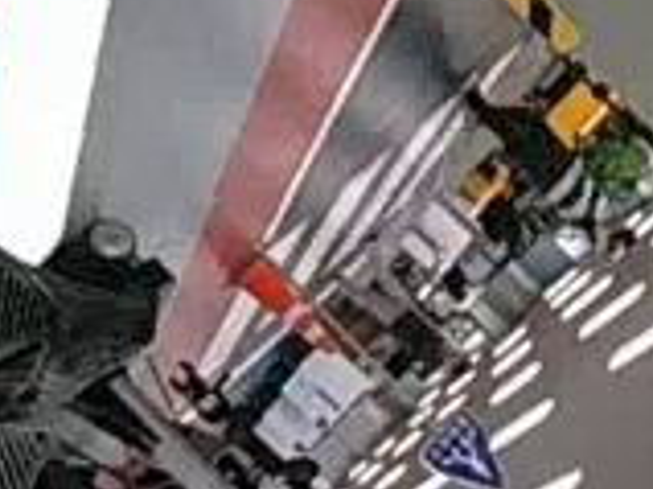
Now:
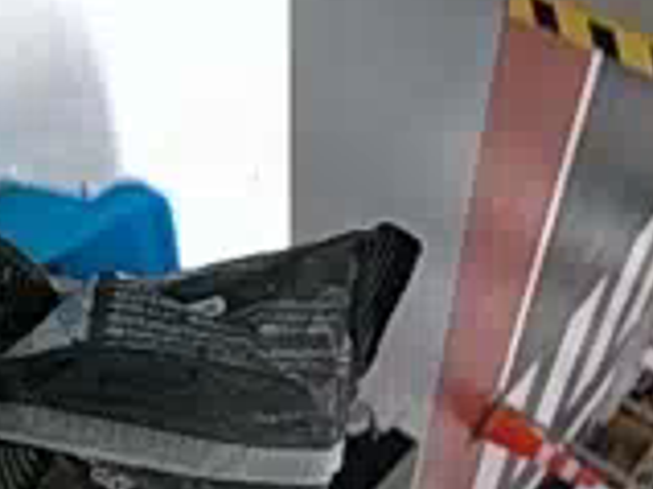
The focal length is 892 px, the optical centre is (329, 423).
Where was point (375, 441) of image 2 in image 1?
[132, 269]
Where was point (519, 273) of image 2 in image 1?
[307, 130]
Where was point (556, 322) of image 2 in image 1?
[331, 186]
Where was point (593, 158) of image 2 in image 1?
[402, 34]
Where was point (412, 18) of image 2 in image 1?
out of view
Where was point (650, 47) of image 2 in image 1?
out of view
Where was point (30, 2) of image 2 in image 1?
out of view
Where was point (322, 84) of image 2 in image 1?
out of view
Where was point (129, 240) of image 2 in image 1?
out of view
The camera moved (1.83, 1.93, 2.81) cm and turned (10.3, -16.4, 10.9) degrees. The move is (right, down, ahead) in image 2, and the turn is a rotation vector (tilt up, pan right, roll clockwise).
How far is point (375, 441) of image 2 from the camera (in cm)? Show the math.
In image 1: (132, 269)
Lens distortion: small
Corrected for the turn = (132, 269) rotated by (-10.3, 16.4, -10.9) degrees = (381, 447)
Disparity in x = 381 - 375 = 6 px, too small to triangulate
Depth by eye: about 299.4 cm
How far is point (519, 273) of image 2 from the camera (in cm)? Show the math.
In image 1: (307, 130)
Lens distortion: small
Corrected for the turn = (307, 130) rotated by (-10.3, 16.4, -10.9) degrees = (522, 279)
Disparity in y = 279 - 273 = 6 px, too small to triangulate
Depth by eye: about 422.2 cm
